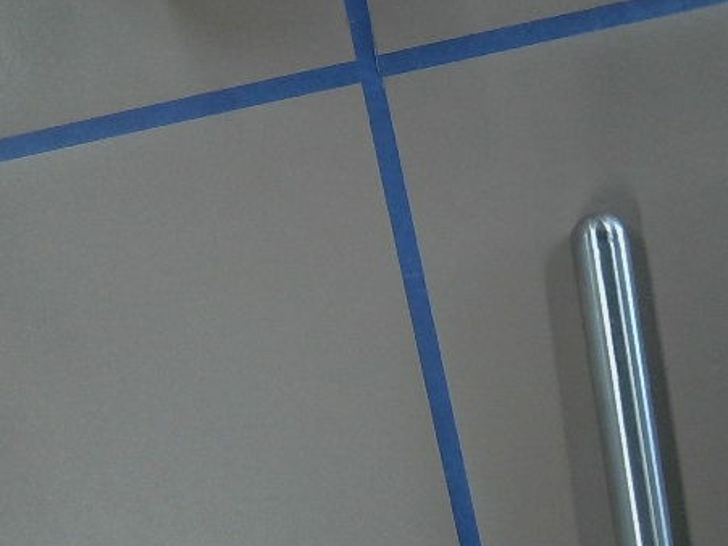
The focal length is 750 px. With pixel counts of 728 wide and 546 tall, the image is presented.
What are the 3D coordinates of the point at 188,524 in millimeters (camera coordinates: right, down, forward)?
(-83, 118, 351)

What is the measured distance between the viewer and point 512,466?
342 millimetres

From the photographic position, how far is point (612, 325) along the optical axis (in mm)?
321

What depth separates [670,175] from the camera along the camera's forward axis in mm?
333

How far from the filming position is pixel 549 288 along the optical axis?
13.31 inches

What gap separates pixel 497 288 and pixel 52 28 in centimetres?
22.8

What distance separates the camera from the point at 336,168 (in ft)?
1.119

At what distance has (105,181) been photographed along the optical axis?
34.7cm

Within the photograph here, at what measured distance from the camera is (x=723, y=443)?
0.336m

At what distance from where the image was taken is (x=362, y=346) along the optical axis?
343mm

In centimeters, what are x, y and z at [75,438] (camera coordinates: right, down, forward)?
(-13.4, 7.7, 35.2)

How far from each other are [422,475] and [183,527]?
115mm

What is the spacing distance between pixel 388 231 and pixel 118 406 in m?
0.148

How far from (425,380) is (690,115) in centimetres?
16.7

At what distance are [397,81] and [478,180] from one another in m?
0.056

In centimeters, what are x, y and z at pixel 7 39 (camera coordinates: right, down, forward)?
(-15.7, -10.3, 34.6)

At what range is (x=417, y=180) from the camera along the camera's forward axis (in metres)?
0.339

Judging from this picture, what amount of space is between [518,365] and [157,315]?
0.167 metres
